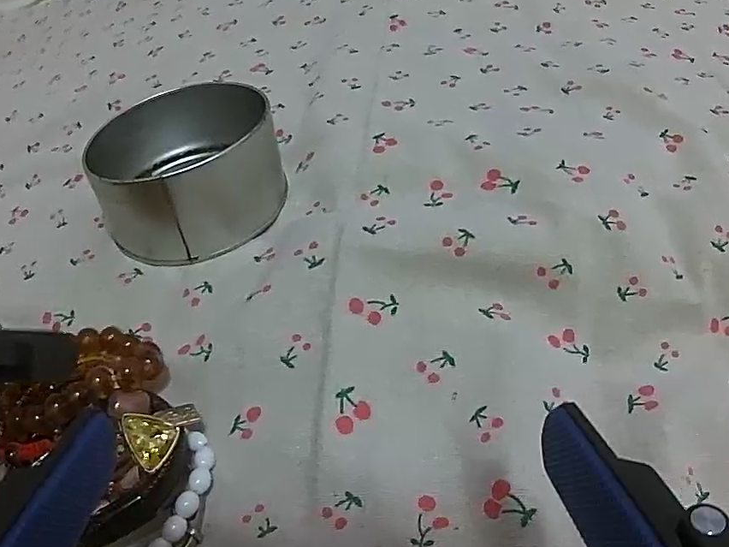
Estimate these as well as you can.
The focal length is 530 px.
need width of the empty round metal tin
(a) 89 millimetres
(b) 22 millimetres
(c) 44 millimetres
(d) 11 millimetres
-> a
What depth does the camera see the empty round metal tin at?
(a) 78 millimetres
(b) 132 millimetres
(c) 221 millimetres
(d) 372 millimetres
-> c
